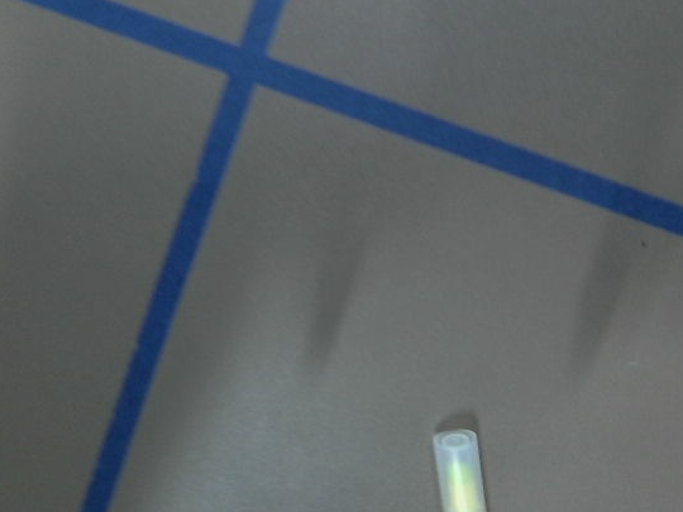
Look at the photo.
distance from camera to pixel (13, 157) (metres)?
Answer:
I'd say 0.210 metres.
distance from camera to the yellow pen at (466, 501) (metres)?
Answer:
I'd say 0.208 metres.
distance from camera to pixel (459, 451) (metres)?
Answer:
I'd say 0.208 metres.
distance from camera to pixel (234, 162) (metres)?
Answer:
I'd say 0.207 metres.
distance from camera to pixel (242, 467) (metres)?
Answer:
I'd say 0.222 metres.
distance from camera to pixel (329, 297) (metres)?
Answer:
I'd say 0.212 metres.
